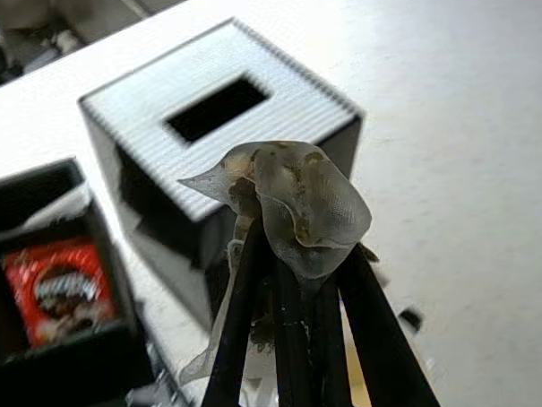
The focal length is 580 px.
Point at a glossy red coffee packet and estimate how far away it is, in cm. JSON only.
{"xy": [55, 272], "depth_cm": 40.2}
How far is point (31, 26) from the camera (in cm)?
172.6
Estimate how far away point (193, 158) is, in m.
0.35
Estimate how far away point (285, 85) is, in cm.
38.3
